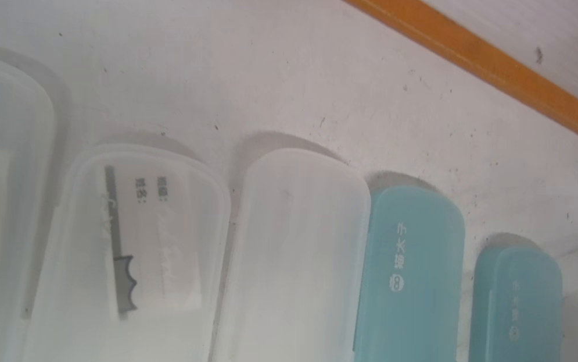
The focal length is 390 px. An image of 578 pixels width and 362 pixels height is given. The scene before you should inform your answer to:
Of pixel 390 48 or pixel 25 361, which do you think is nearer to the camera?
pixel 25 361

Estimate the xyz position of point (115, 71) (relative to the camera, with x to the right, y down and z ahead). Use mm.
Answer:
(-84, -49, 186)

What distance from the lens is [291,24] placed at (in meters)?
0.232

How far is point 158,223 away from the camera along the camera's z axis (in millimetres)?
188

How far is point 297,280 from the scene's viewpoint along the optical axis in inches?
8.58

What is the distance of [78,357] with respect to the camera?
0.168m

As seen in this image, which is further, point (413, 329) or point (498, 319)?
point (498, 319)

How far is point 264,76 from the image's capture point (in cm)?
22.2

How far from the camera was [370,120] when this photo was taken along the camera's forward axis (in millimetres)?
253

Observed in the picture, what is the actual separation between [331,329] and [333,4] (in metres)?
0.183

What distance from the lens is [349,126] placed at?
0.805 ft

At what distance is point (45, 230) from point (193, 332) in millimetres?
82

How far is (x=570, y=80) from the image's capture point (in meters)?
0.332

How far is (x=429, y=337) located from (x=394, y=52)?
174mm

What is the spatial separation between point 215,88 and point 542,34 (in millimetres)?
270

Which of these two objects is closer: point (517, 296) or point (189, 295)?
point (189, 295)

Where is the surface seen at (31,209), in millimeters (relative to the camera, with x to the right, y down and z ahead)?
(-112, 12, 165)
